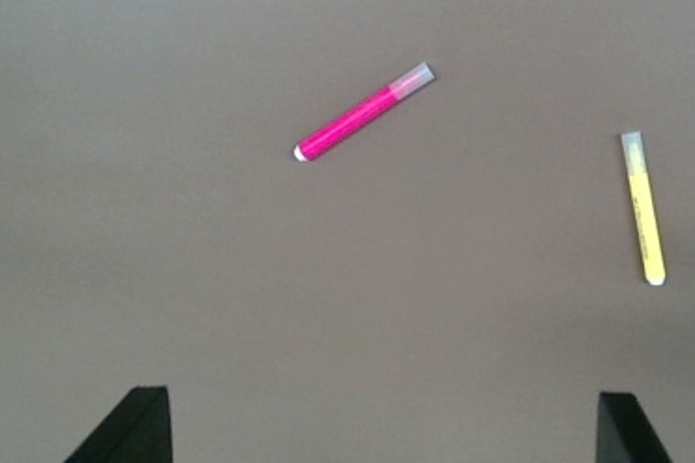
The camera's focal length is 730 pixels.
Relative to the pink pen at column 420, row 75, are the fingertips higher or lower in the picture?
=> lower
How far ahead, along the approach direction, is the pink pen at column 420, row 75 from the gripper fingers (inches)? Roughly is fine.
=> 17 inches
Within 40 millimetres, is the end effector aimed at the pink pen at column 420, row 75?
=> no
